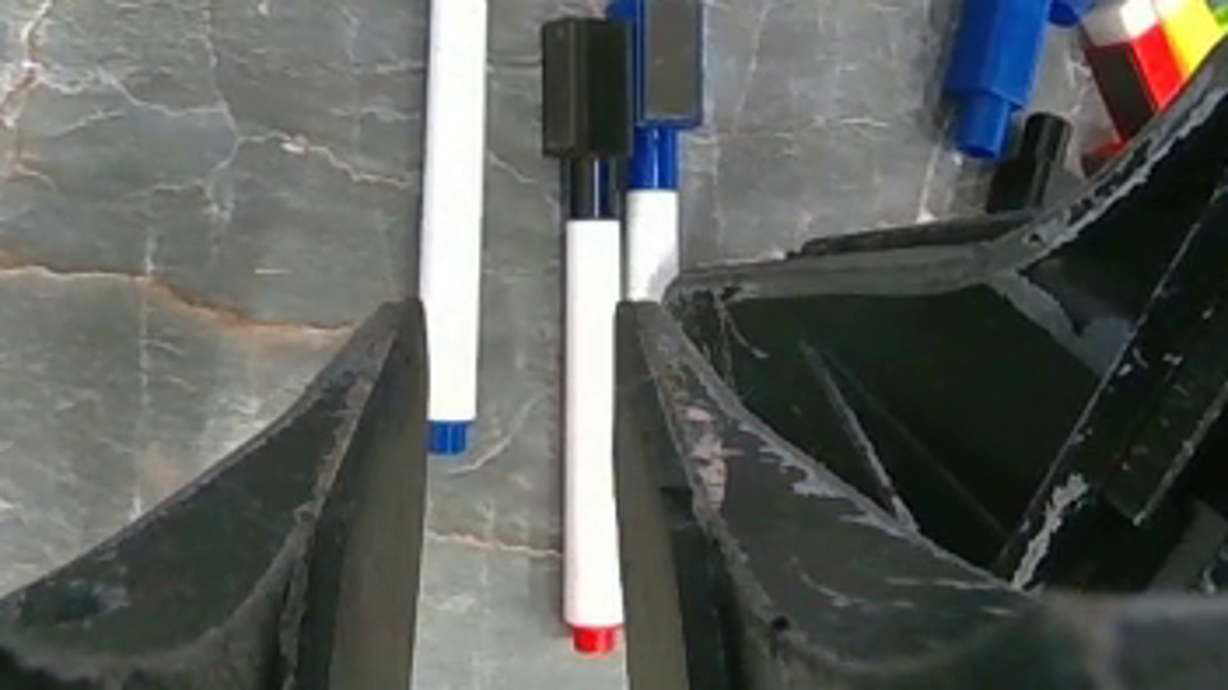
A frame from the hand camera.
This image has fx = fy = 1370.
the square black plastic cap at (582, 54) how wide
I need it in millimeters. Probably around 14 mm.
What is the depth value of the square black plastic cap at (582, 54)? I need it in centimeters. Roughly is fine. It's about 22 cm away.
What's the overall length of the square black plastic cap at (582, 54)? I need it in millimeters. Probably 22 mm.
